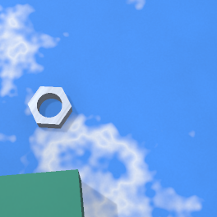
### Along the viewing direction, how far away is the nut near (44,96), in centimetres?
16.2

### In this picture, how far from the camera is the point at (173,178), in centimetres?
16.1

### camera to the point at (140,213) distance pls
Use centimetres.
15.7

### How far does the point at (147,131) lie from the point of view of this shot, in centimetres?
16.6

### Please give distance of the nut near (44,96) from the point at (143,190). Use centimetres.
5.6

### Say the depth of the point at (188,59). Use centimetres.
17.5

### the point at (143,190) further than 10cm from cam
yes

